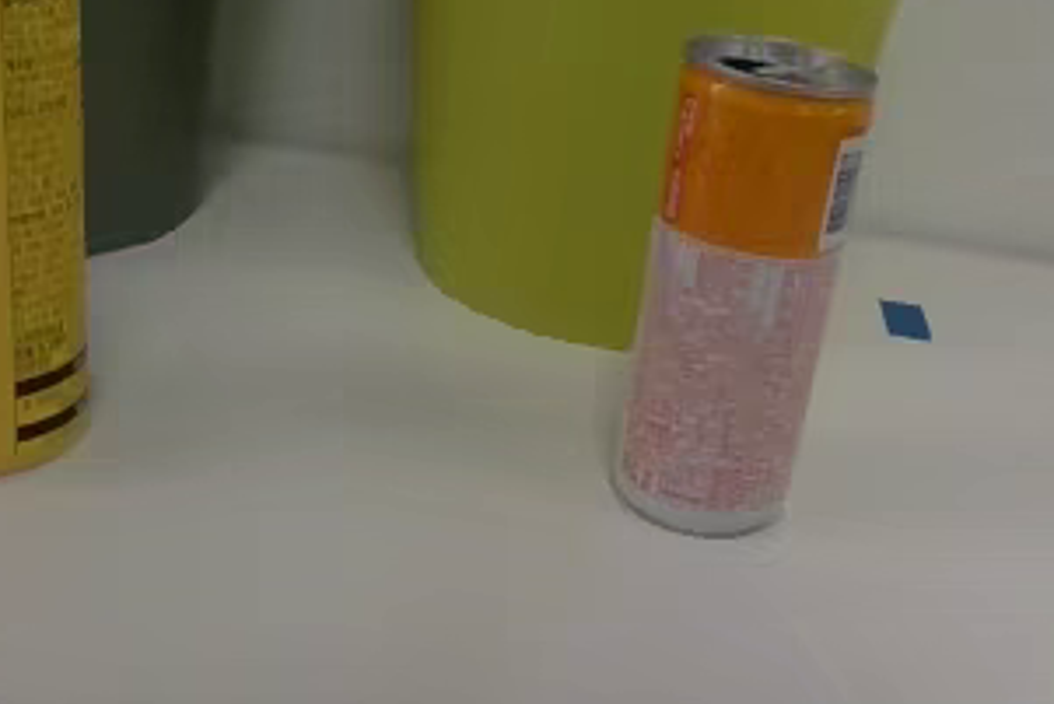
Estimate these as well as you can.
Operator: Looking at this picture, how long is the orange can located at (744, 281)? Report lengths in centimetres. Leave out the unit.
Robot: 13.9
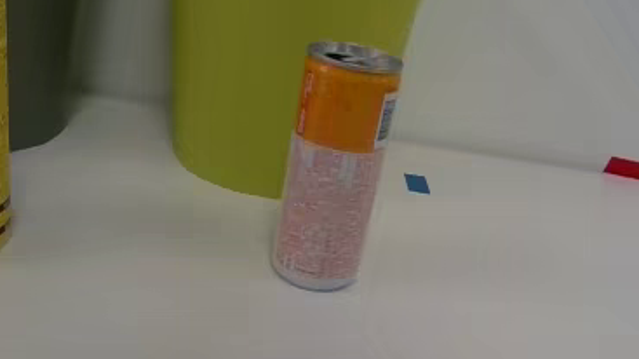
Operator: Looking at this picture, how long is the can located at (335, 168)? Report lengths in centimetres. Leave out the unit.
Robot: 13.9
